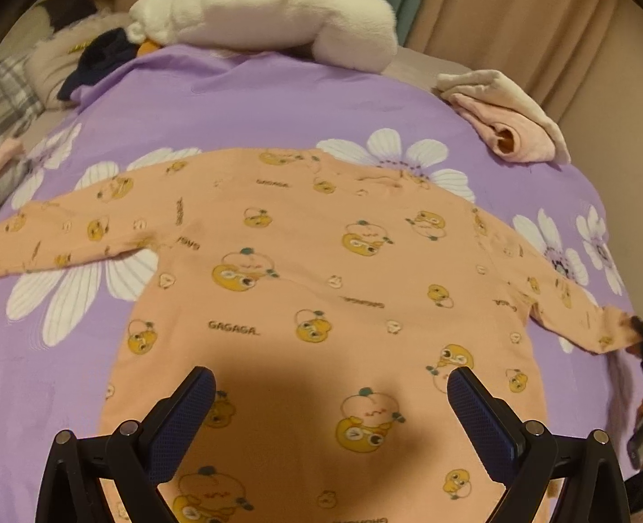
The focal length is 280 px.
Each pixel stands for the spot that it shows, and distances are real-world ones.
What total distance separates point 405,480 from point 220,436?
0.12 meters

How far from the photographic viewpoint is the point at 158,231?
0.21m

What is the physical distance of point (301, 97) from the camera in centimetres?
37.7

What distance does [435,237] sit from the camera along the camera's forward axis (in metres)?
0.28

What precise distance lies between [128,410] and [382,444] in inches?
6.73

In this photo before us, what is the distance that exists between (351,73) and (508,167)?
0.31 meters

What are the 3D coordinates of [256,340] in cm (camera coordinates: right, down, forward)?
(-4.4, 5.3, 17.8)

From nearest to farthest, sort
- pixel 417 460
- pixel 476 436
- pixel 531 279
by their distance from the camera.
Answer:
pixel 476 436
pixel 417 460
pixel 531 279

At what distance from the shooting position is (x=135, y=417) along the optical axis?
0.416ft

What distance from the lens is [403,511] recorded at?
0.12 m

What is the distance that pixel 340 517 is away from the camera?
0.11 metres

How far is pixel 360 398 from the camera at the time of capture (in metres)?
0.17

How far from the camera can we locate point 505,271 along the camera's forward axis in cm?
26.2

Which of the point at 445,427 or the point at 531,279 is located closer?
the point at 445,427

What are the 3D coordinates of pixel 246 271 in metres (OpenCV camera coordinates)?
(-0.058, 0.007, 0.208)

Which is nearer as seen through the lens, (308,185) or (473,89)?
(308,185)

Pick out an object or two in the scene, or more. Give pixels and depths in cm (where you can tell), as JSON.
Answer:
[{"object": "white plush pillow", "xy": [263, 21]}, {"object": "purple flowered bedsheet", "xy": [254, 107], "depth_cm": 36.1}]

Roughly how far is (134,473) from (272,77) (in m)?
0.48
